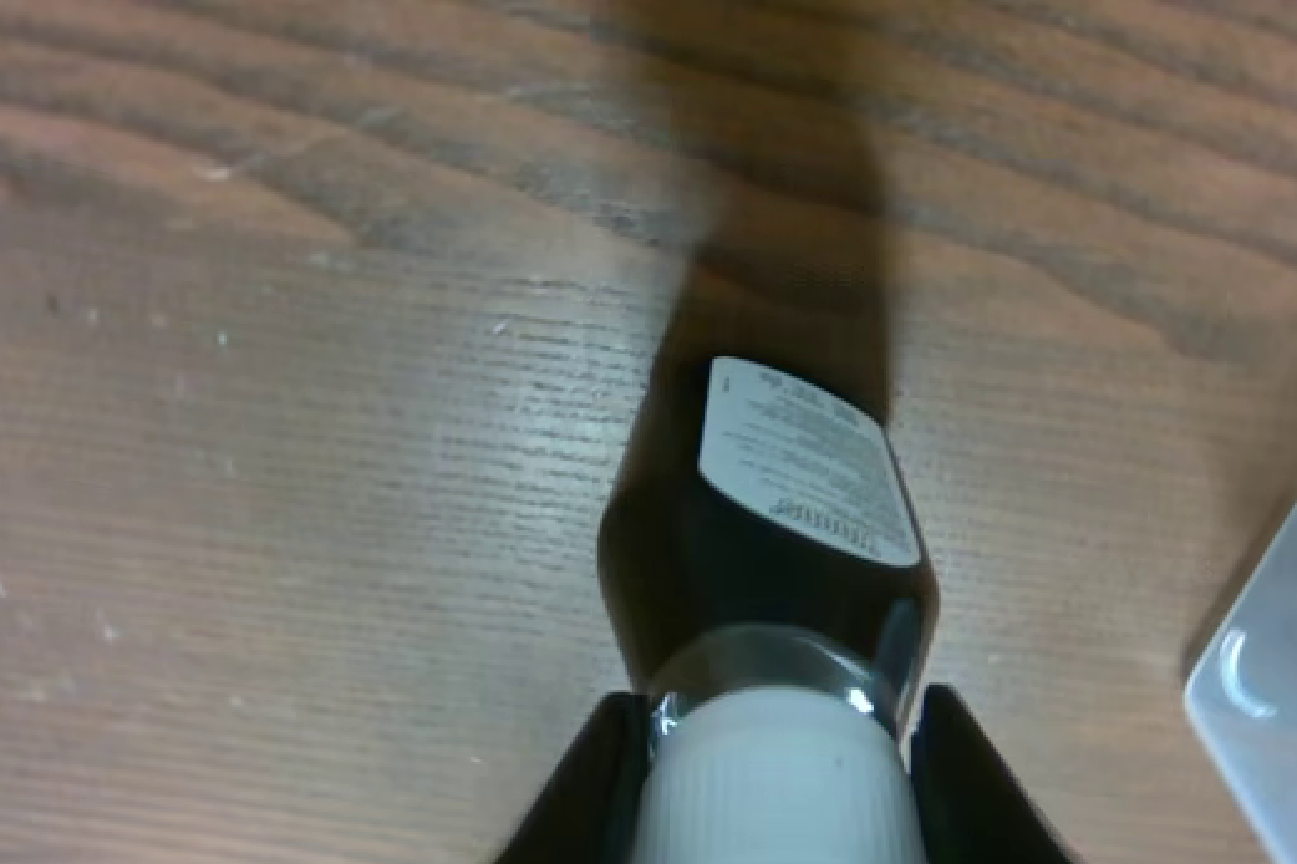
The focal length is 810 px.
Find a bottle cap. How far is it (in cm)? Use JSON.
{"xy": [780, 805], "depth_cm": 7.1}
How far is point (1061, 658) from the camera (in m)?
0.200
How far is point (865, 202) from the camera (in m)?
0.150
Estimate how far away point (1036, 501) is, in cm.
17.9
